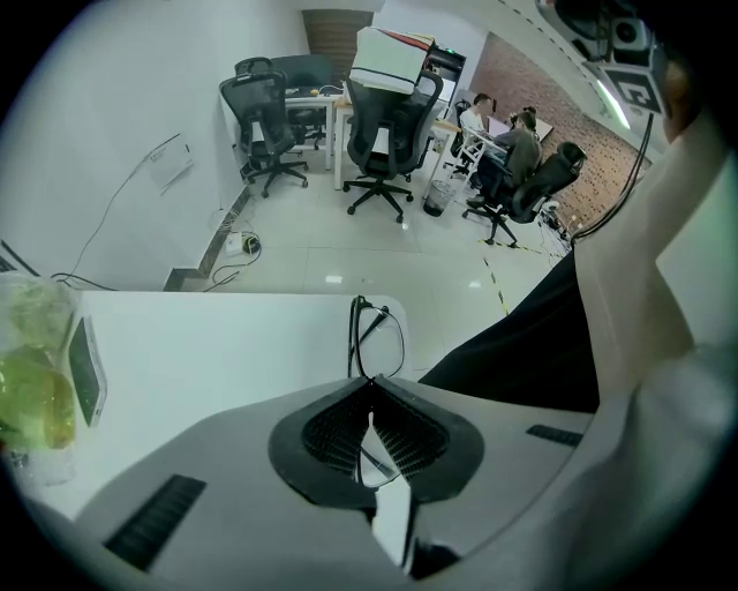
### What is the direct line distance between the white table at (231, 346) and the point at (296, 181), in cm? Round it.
Approx. 194 cm.

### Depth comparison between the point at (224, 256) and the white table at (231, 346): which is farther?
The point at (224, 256).

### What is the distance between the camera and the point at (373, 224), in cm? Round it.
Approx. 133 cm.

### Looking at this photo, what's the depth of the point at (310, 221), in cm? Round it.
Approx. 127 cm.

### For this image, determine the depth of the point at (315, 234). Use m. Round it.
Approx. 1.21 m.

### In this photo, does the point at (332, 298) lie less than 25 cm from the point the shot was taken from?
Yep.

